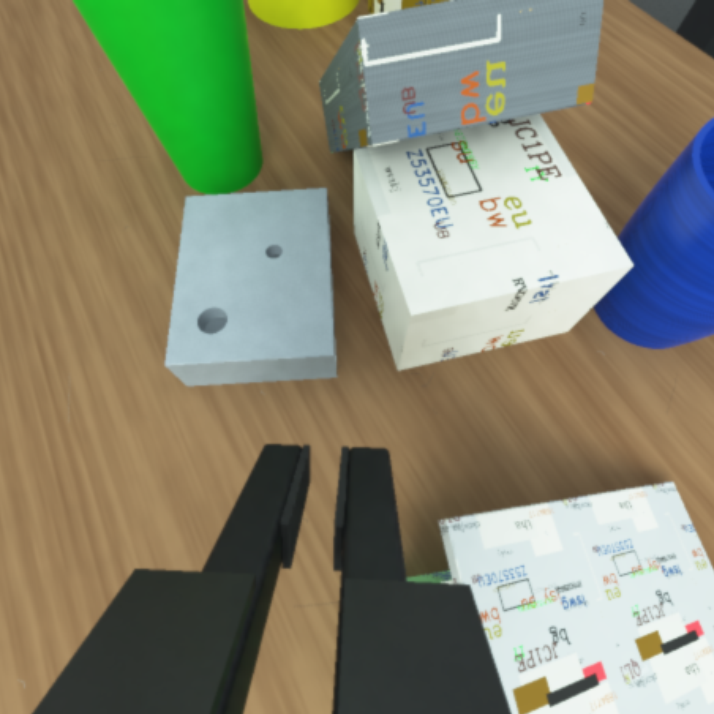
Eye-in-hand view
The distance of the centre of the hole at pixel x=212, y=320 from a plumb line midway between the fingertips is 8.5 centimeters.
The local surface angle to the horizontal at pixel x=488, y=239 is 0 deg.
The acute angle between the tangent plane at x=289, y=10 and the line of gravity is 0 deg.
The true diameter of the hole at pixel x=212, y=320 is 1.4 centimeters.
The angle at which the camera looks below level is 65 deg.
